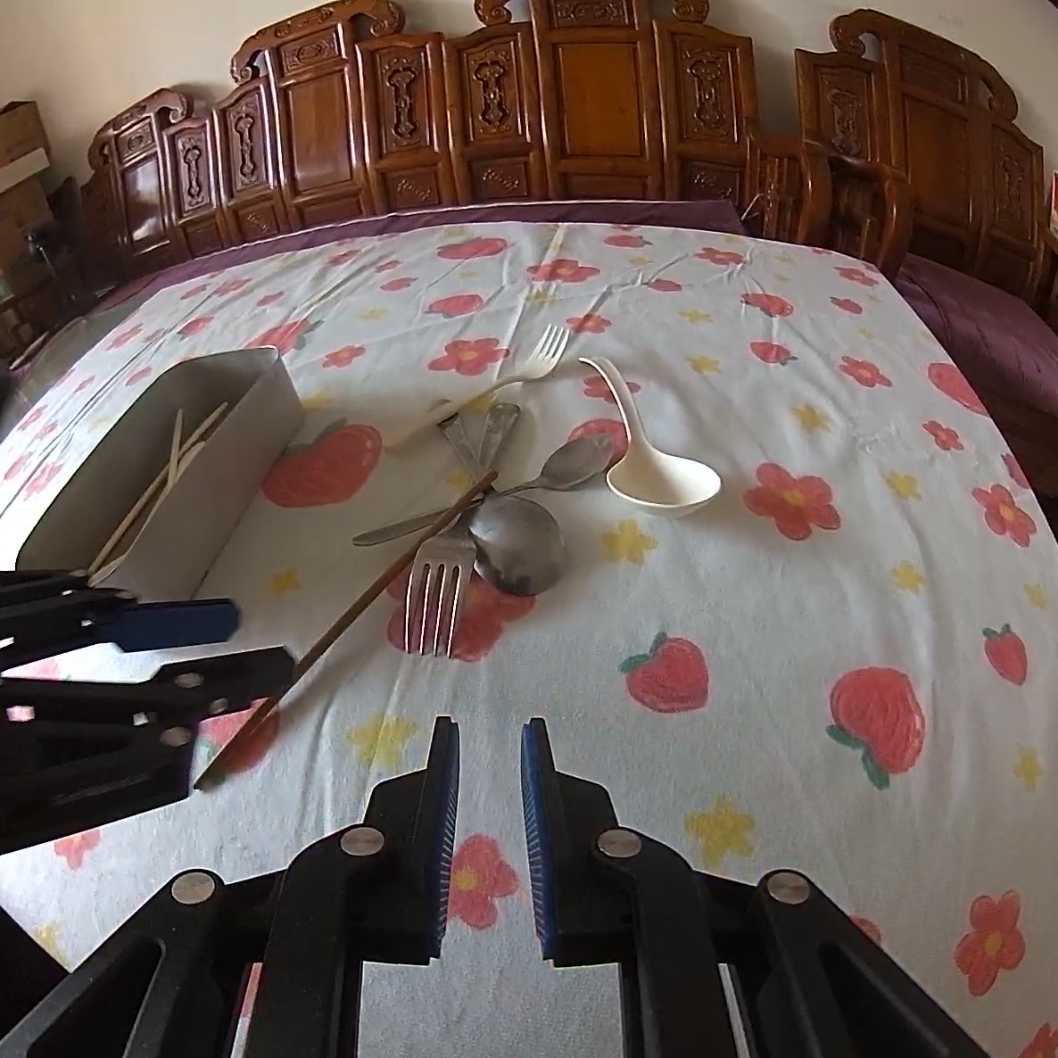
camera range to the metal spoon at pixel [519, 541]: 24.6 cm.
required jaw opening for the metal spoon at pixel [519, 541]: 3.9 cm.
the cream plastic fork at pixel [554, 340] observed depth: 37.0 cm.
